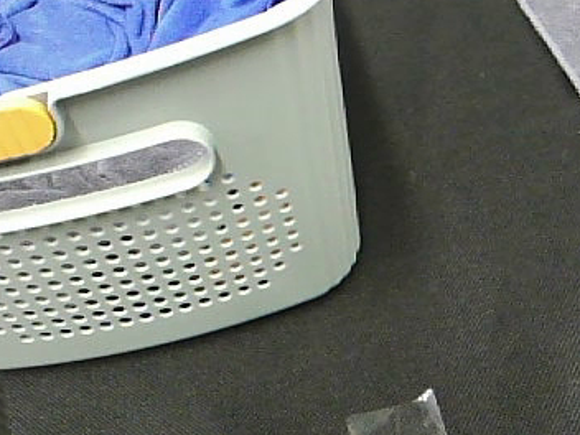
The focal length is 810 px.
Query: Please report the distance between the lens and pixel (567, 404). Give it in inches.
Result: 15.1 inches
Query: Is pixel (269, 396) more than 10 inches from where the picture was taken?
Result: yes
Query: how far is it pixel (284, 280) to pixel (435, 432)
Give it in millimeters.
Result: 105 millimeters
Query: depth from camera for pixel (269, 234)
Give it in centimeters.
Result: 38.9 centimeters
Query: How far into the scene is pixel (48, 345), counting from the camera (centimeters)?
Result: 42.3 centimeters
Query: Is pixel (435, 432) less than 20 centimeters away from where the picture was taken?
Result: no
